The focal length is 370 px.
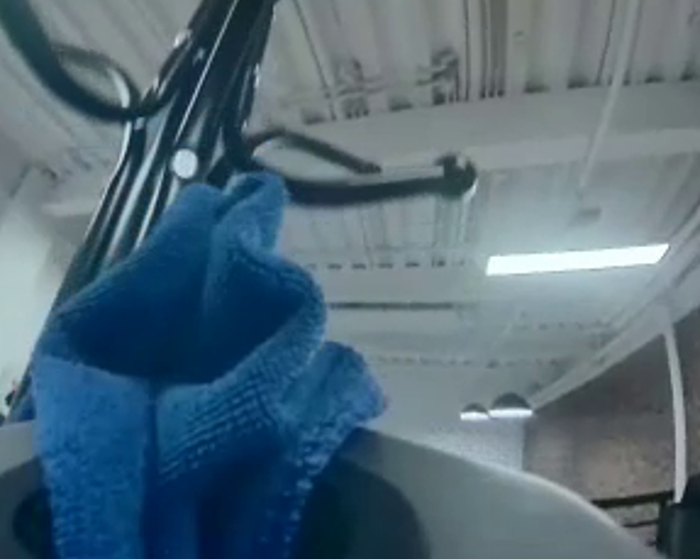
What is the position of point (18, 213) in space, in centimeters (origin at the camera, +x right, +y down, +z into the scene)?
(-284.9, -50.7, 230.3)

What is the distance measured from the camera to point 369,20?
5.142ft

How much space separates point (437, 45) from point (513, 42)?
384 millimetres

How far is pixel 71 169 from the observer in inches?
99.25

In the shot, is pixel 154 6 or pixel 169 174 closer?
pixel 169 174

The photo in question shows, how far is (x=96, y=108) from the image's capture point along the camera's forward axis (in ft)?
0.369

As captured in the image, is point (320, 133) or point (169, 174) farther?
point (320, 133)

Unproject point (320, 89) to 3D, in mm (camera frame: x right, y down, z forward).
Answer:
(-108, -1049, 1930)

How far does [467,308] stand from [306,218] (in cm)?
191.0

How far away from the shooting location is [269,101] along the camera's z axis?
6.569 feet

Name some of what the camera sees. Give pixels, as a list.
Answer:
- crumpled blue cloth (181, 443)

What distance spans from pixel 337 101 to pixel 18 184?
2.901m

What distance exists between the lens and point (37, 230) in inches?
99.81

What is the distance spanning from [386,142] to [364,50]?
19.76 inches

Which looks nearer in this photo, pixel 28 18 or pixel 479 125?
pixel 28 18

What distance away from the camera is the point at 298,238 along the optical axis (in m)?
3.424

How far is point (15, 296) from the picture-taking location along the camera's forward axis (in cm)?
239.4

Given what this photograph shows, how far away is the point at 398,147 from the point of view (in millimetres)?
1971
